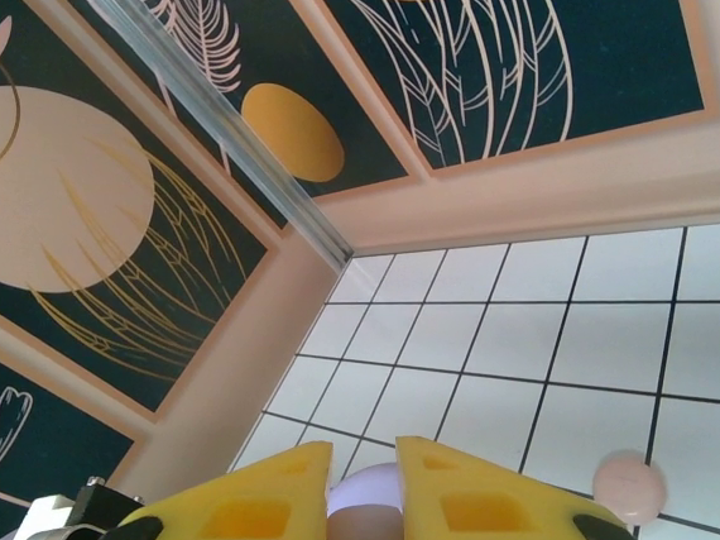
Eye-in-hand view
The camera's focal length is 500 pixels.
Input: What's the depth of the spot at <498, 376> in this frame?
Output: 53.4 cm.
Input: Out of the metal corner post at <222, 132> and the white grid floor at <582, 352>, which one is the farther away?
Output: The metal corner post.
Input: What's the range from the camera to the spot at <625, 233>?
Output: 56.1 cm.
